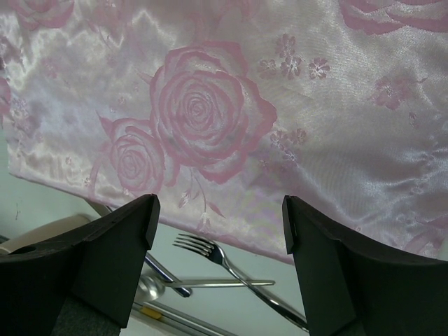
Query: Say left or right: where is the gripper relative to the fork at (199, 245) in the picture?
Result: Right.
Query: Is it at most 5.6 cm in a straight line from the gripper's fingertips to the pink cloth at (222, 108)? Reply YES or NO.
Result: NO.
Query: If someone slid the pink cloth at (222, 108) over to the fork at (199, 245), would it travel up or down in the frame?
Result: Down.
